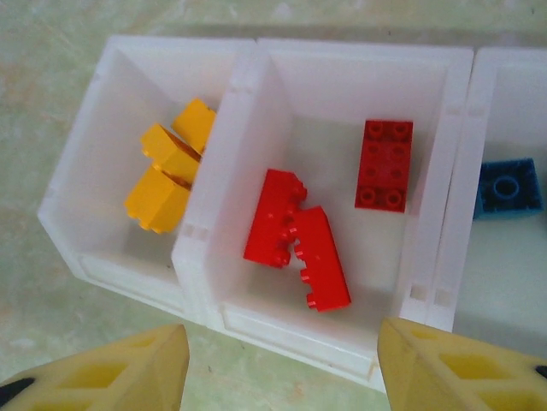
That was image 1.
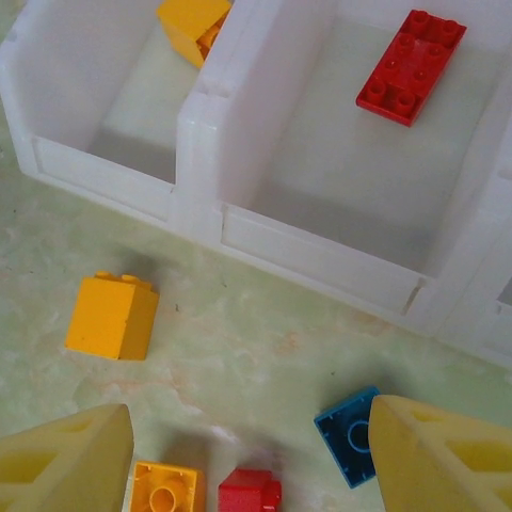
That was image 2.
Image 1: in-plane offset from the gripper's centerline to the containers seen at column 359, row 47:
0.044 m right, then 0.075 m up.
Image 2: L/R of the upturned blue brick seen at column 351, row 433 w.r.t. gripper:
Right.
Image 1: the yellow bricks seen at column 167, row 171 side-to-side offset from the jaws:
0.084 m left.
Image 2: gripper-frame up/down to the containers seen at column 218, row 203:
0.013 m up.
